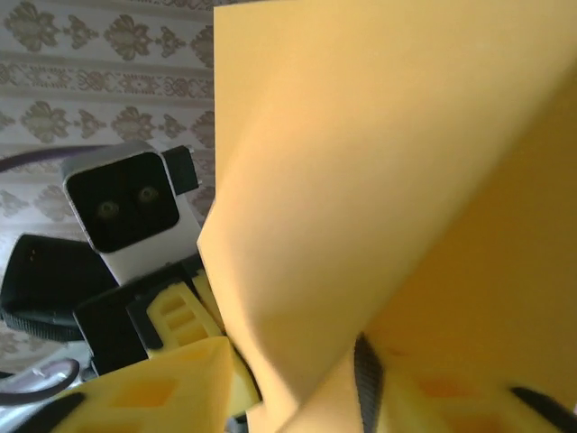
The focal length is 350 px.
### Compute the depth of the point at (193,53) in camera coordinates. Use inches. Reply in plain English.
Relative to the camera, the point at (193,53) sits at a depth of 23.4 inches.

### The point at (219,341): less than 6 inches from camera?
Yes

### Depth-wise, the point at (28,302) or the point at (147,102): which comes first? Reply in plain English.
Weighing the point at (28,302) against the point at (147,102) for camera distance, the nearer is the point at (28,302).

